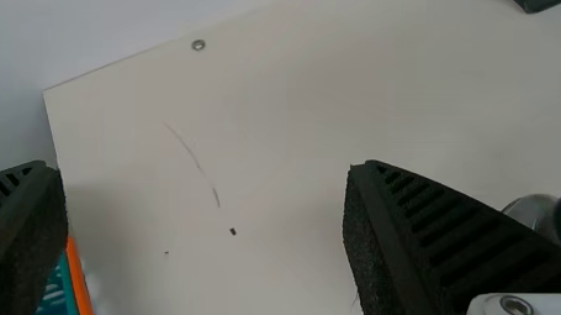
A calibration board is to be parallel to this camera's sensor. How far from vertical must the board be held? About 63°
